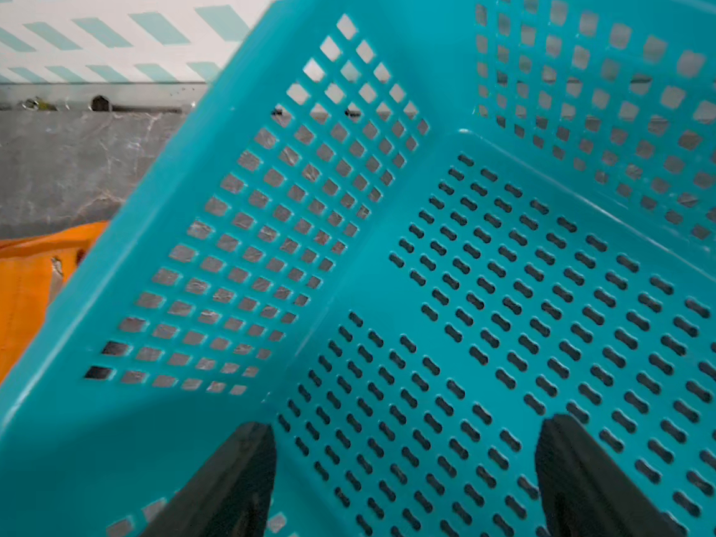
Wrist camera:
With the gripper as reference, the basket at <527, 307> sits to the right.
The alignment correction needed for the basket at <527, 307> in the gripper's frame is 6 cm right and 4 cm down.
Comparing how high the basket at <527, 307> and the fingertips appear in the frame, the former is higher.
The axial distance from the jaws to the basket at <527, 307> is 10 cm.
